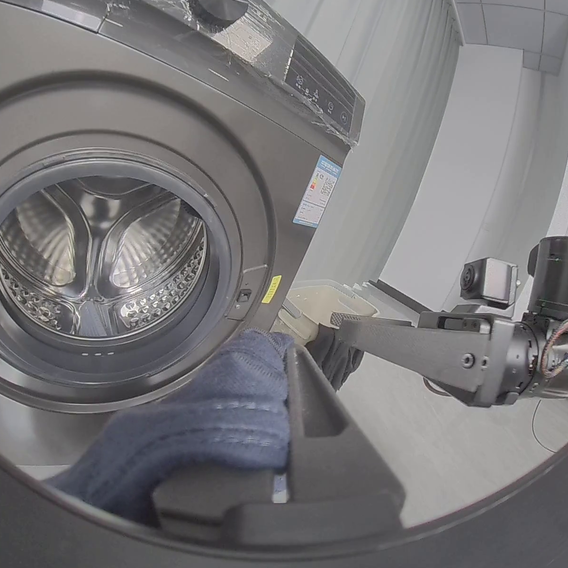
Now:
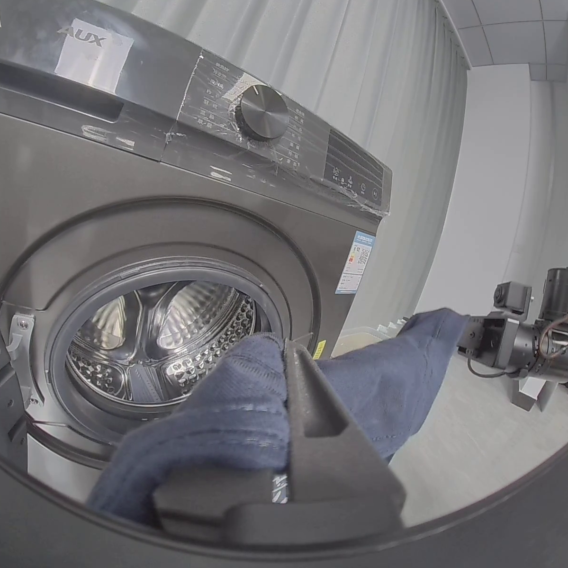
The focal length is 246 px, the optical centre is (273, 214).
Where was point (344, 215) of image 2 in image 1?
[306, 133]
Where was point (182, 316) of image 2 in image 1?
[137, 252]
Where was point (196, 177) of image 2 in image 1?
[137, 55]
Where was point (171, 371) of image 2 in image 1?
[124, 311]
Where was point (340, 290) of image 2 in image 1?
[298, 220]
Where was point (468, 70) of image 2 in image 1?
[460, 46]
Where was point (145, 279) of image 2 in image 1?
[73, 169]
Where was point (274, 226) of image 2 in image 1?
[224, 126]
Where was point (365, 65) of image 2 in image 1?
[354, 17]
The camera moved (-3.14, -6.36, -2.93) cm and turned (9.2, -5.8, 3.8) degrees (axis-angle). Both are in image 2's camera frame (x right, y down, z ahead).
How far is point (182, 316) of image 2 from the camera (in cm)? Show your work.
In image 1: (137, 252)
Lens distortion: too large to triangulate
Estimated depth ~ 57.0 cm
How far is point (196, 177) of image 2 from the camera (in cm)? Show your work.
In image 1: (137, 55)
Lens distortion: too large to triangulate
Estimated depth ~ 23.1 cm
